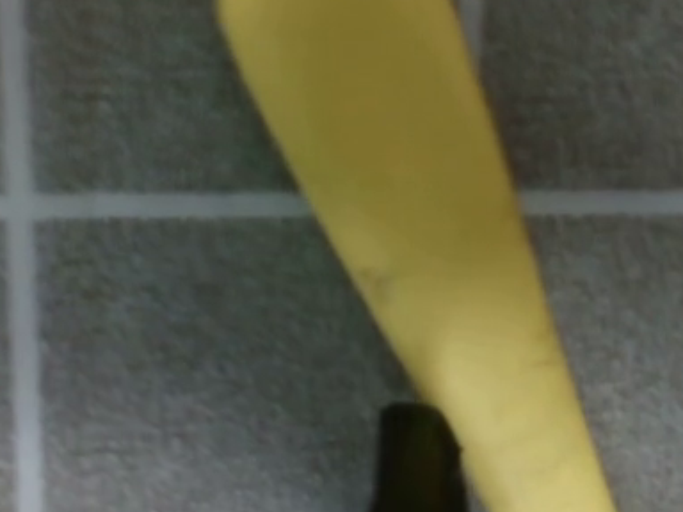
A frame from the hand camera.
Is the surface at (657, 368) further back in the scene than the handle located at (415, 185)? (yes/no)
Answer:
yes
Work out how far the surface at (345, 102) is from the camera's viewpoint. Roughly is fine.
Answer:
12 cm
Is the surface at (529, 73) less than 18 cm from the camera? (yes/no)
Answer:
yes
